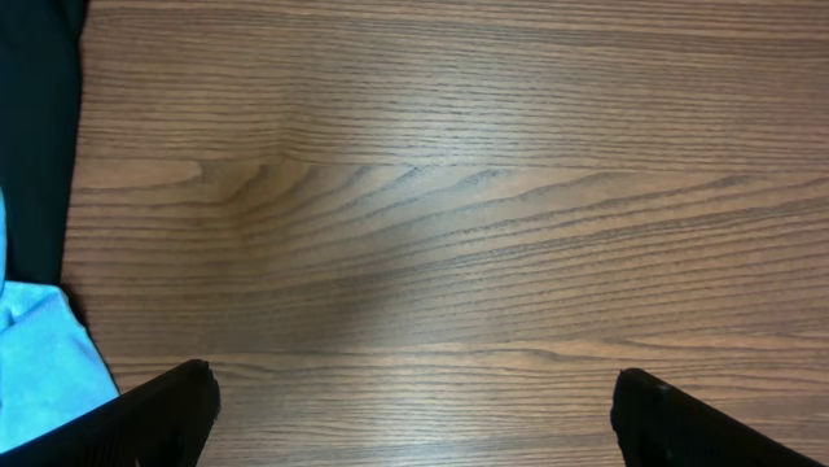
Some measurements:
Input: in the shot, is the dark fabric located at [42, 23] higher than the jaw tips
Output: Yes.
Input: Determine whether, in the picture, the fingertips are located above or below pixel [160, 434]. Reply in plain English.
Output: The fingertips appear above pixel [160, 434] in the picture.
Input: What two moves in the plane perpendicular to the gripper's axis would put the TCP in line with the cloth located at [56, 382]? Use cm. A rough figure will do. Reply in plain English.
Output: To line the gripper up with the cloth located at [56, 382] in its own frame, it should move 22 centimeters left and 12 centimeters down.
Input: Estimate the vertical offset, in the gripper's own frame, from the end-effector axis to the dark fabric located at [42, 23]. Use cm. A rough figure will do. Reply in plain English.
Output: For the arm to point straight at the dark fabric located at [42, 23], its up/down shift in the gripper frame is 7 centimeters up.
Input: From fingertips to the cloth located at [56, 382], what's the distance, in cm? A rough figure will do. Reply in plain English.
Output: Distance from the claw tips to the cloth located at [56, 382] is estimated at 27 centimeters.
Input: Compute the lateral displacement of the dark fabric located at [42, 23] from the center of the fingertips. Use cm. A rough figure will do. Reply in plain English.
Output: The horizontal offset in the image from the tool tip to the dark fabric located at [42, 23] is 20 centimeters left.
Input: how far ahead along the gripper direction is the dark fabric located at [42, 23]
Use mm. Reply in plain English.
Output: Measured along the approach axis, the fingertips are short of the dark fabric located at [42, 23] by 176 millimeters.
